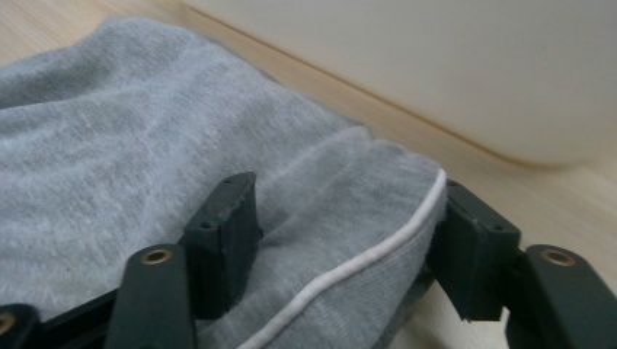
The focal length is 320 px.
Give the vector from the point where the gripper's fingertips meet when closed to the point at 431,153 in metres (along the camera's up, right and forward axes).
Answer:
(0.015, 0.043, 0.020)

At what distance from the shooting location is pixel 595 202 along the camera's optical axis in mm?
114

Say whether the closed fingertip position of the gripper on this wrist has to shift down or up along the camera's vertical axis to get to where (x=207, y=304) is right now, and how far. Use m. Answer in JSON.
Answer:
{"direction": "down", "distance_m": 0.023}

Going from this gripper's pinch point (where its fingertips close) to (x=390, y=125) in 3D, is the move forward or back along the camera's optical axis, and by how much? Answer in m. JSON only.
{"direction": "forward", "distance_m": 0.029}

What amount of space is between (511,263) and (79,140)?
15.1 cm

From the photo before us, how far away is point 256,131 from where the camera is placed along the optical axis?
11.7cm

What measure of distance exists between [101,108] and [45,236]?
6.2 cm

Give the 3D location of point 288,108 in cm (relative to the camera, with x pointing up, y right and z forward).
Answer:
(2.6, -0.8, 12.6)

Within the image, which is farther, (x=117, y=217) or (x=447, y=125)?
(x=447, y=125)

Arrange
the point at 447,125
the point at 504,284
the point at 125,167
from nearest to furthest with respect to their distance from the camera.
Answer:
the point at 504,284, the point at 125,167, the point at 447,125

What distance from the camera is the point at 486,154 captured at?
0.423ft

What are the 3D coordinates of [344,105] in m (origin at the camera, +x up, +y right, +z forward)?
(0.033, 0.017, 0.151)

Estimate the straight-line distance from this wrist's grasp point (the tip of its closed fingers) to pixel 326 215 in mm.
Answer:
23

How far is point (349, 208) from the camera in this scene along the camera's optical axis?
0.292 feet

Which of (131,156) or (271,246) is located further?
(131,156)

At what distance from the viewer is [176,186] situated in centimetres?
9.8

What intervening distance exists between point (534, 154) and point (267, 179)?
103 mm

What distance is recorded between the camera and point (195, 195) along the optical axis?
9.8cm

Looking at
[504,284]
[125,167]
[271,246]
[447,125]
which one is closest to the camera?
[504,284]

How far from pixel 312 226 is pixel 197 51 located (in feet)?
0.390

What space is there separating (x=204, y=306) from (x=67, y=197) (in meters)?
0.073

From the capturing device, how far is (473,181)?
12.4 centimetres

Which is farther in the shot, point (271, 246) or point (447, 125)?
point (447, 125)

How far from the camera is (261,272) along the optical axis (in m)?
0.083

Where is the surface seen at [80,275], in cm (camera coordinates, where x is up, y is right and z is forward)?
(-3.0, -6.7, 9.2)

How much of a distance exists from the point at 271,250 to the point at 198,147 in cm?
4.6

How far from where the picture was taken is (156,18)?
0.681 ft
